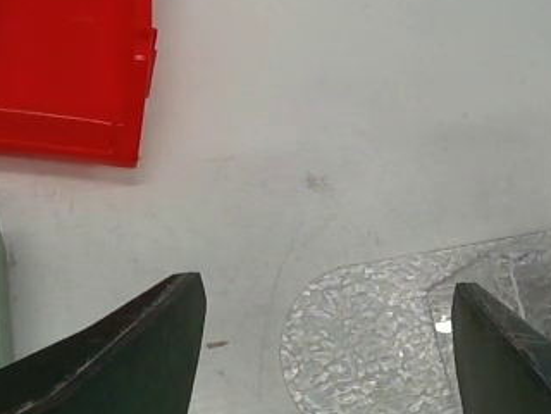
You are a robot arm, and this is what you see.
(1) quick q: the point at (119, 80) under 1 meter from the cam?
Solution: Yes.
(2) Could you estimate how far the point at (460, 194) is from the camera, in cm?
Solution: 48.4 centimeters.
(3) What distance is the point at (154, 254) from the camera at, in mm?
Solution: 417 millimeters.
